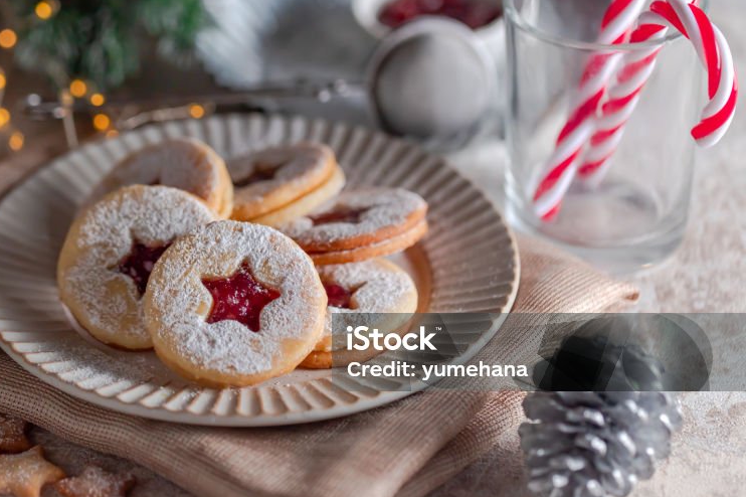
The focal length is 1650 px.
Please tell me whether the folded cloth napkin at pixel (227, 461) or pixel (658, 155) is farther from the camera.
pixel (658, 155)
Guess how far the linzer cookie at pixel (234, 306) is from the lens. (Unit: cm)
approximately 56.9 cm
100 cm: is the clear drinking glass farther than that from the camera? (yes/no)
no
Estimate the real-world distance between the clear drinking glass at pixel (549, 97) and the folded cloth napkin at pixel (227, 461). (Unit: cm)
approximately 21.0 cm
Measure pixel (218, 245) to the linzer cookie at pixel (234, 306), straight line. (Unit: cm)
approximately 2.2 cm
Find the depth of pixel (10, 279). (Unit: cm)
approximately 62.1 cm
